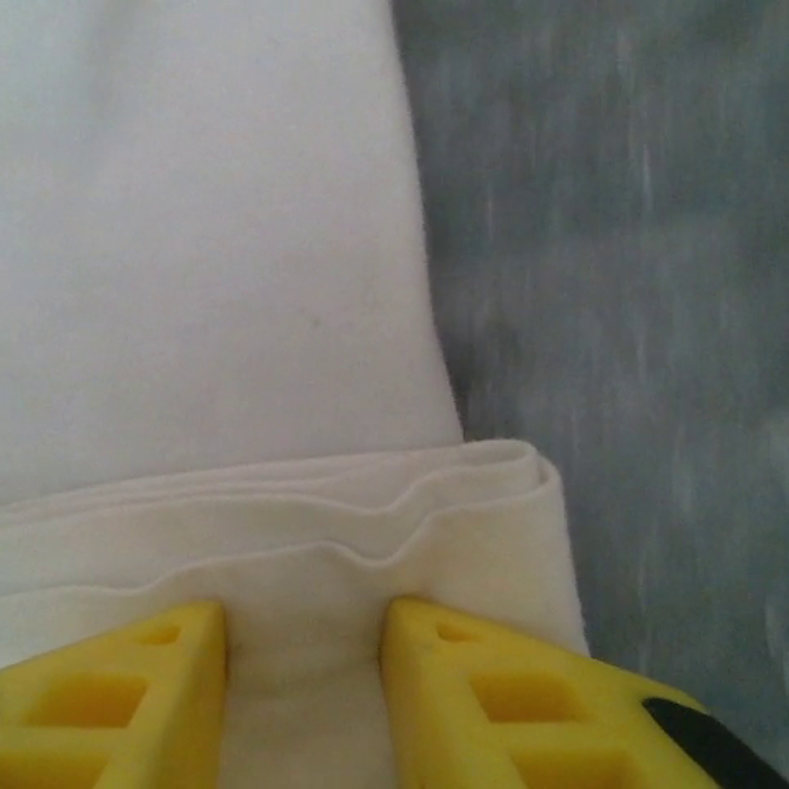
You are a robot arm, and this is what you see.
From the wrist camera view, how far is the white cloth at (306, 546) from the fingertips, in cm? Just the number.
1.4
